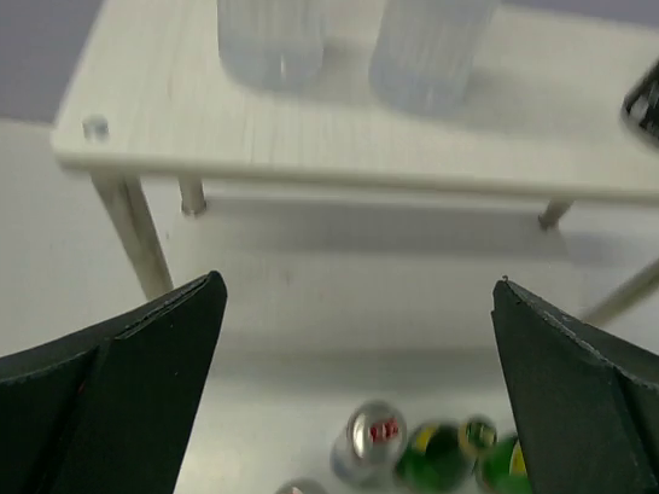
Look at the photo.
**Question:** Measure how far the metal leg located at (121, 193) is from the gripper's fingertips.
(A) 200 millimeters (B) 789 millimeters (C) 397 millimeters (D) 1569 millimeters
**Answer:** A

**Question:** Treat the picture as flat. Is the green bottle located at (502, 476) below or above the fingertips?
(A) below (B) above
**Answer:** A

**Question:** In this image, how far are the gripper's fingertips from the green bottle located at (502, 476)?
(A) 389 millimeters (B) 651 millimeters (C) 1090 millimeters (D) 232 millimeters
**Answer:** A

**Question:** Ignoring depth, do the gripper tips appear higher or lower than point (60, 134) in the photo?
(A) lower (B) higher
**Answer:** A

